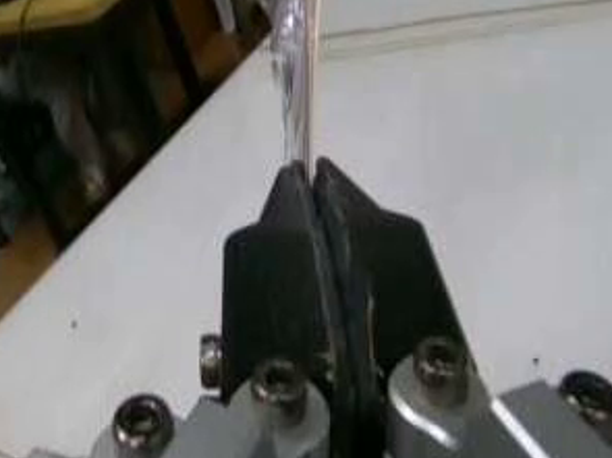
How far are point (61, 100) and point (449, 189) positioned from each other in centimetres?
196.1

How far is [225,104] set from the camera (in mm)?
642

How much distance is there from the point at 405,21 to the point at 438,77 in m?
0.10

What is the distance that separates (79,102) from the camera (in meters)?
2.16

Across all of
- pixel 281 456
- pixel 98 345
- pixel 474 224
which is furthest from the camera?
pixel 98 345

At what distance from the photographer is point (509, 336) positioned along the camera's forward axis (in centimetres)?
33.5

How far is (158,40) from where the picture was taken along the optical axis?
2.46 m

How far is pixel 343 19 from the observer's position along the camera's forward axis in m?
0.67

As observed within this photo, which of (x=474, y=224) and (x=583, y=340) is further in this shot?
(x=474, y=224)

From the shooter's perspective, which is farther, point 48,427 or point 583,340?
point 48,427

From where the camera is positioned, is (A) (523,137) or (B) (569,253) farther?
(A) (523,137)

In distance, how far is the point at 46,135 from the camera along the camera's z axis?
2201 mm

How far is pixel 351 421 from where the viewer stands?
9.1 cm

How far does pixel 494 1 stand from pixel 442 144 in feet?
0.51

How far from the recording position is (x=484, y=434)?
79 millimetres

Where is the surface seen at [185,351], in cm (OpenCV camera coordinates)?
(-7.8, 5.9, 42.6)

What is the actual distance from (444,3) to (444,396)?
548 mm

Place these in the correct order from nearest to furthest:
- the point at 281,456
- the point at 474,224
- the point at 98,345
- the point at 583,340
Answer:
the point at 281,456 → the point at 583,340 → the point at 474,224 → the point at 98,345

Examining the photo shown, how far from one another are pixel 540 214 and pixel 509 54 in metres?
0.15

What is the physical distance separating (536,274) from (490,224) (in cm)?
4.4

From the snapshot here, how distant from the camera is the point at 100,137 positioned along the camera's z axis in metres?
2.25

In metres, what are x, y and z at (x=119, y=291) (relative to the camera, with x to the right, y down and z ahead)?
(-0.144, 0.036, 0.504)

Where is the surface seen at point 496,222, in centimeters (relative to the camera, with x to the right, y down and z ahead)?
(10.6, -0.3, 39.1)
